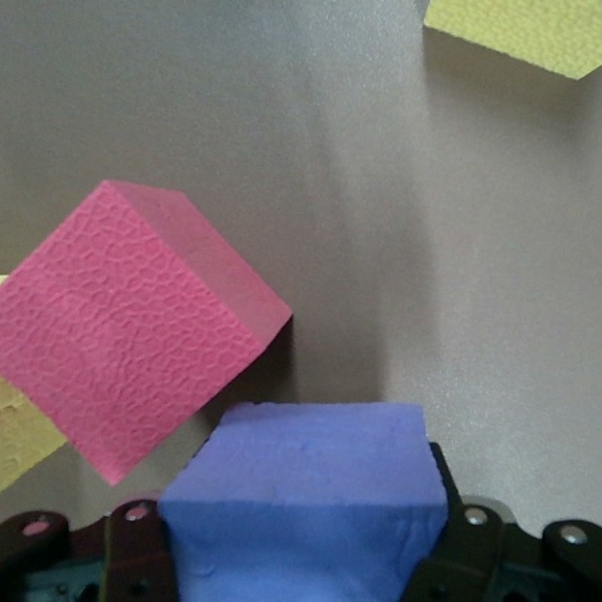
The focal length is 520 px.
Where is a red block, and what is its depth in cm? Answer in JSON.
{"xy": [123, 321], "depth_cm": 13.5}
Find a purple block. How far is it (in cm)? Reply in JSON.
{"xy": [304, 476], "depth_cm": 11.5}
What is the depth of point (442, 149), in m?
0.187
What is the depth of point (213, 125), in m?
0.186
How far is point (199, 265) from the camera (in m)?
0.144
